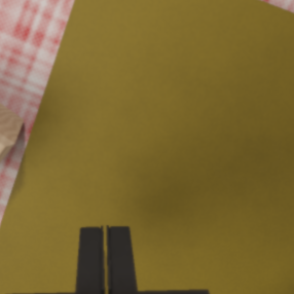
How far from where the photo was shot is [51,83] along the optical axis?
11.3cm

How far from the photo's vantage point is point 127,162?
12.3 centimetres

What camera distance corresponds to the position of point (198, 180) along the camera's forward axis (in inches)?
5.01

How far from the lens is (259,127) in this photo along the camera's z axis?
12.4cm

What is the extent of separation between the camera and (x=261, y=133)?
12.4cm

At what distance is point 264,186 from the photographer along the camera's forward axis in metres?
0.13
